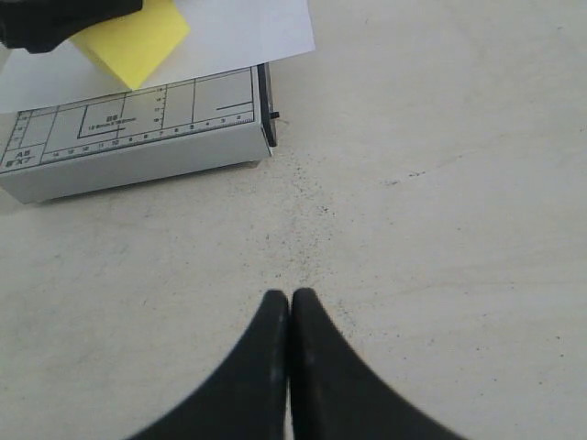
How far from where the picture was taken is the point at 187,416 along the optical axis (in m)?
0.064

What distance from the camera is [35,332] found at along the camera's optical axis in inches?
10.17

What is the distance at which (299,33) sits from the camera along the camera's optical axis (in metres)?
0.320

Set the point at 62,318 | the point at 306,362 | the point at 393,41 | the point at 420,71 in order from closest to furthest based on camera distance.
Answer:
the point at 306,362 → the point at 62,318 → the point at 420,71 → the point at 393,41

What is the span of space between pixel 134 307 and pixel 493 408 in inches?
7.35

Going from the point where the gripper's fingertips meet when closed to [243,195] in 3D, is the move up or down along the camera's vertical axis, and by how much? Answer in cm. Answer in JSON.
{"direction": "up", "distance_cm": 3.5}

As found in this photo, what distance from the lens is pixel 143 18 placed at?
0.951 feet

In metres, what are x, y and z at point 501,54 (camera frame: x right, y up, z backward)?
(0.144, 0.101, -0.315)

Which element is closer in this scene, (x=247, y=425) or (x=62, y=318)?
(x=247, y=425)

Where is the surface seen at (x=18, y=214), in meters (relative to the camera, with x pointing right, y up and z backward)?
(-0.189, -0.009, -0.316)

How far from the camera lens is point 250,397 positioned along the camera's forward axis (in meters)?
0.070

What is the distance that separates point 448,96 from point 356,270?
0.141m

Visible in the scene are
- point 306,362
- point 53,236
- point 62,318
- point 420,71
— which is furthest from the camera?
point 420,71

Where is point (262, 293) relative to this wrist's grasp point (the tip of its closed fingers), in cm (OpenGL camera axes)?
(-1.5, -1.8, -12.4)

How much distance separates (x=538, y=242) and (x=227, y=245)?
0.168 metres

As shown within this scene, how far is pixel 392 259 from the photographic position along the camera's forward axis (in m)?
0.241

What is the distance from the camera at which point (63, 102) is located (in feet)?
1.051

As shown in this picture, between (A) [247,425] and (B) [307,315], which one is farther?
(B) [307,315]

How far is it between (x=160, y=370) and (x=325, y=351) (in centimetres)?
17.3

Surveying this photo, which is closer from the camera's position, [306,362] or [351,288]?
[306,362]

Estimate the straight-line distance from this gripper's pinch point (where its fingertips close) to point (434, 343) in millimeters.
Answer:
120

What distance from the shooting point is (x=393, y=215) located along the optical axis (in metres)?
0.257

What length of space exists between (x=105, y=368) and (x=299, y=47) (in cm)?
23.0

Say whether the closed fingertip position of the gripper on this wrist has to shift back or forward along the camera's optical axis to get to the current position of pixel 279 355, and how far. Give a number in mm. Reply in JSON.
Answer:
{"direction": "back", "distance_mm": 35}

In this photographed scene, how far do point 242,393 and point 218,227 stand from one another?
0.209 meters

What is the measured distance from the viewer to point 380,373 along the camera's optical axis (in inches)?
8.26

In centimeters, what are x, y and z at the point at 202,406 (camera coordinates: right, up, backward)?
(-1.3, -3.0, -6.7)
